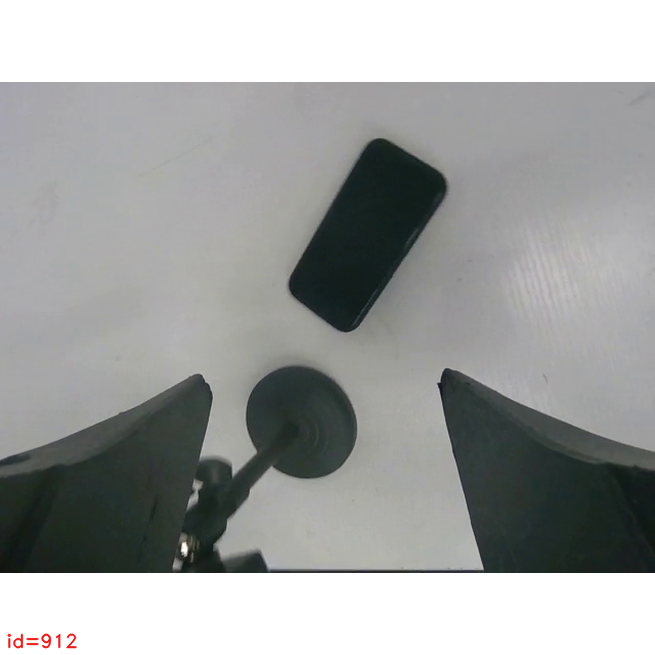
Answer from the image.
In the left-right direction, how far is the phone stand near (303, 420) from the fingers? left 2.2 cm
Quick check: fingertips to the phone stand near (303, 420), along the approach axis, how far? about 9.2 cm
